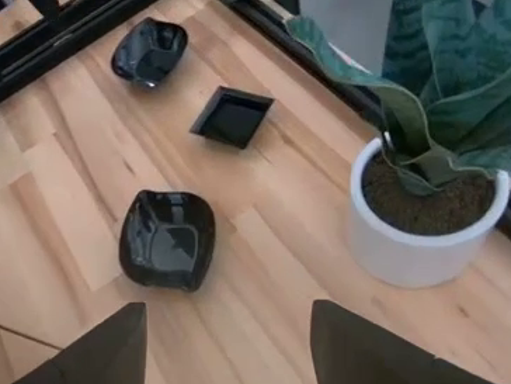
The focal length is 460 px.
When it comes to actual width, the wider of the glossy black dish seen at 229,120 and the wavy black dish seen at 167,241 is the wavy black dish.
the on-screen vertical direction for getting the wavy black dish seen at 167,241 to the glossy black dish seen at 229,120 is up
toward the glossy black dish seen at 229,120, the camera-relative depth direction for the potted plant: farther
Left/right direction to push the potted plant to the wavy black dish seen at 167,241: left.
